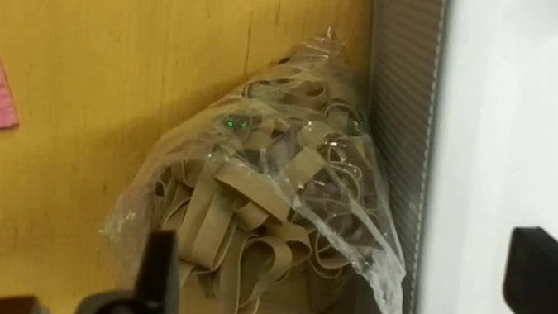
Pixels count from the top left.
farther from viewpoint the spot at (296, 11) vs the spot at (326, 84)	spot at (296, 11)
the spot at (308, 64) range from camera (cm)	42.4
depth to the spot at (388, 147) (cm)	40.5
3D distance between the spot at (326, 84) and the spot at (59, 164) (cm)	24.5
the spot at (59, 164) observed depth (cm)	50.0
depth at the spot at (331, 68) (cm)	42.6
